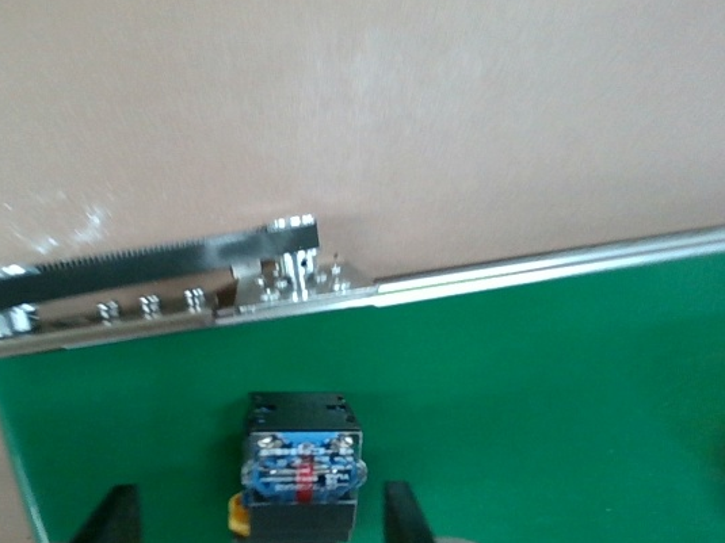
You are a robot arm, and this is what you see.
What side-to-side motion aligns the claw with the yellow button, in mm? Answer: That's 7 millimetres to the left.
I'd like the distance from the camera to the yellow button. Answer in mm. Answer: About 166 millimetres.
